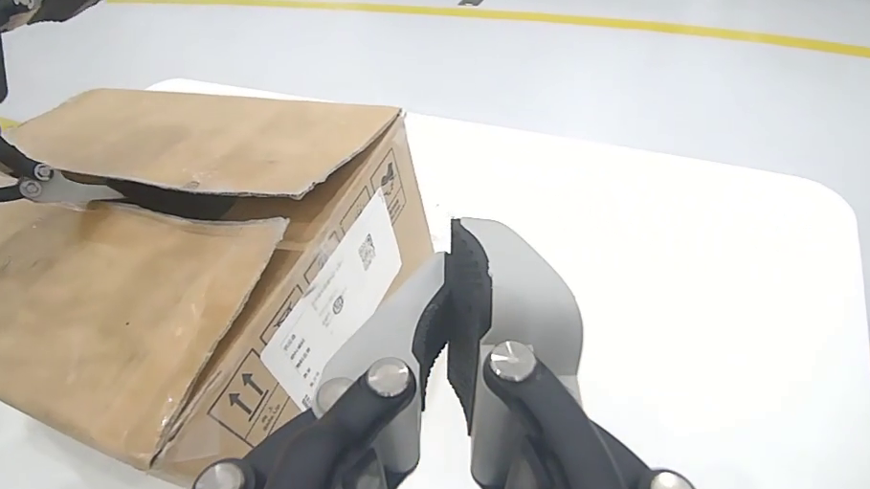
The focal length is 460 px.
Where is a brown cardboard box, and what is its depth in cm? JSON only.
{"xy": [127, 327], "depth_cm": 21.0}
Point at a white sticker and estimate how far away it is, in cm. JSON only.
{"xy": [289, 348], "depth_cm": 23.7}
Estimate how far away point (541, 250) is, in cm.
42.2
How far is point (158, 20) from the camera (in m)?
2.730
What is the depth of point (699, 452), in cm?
29.5
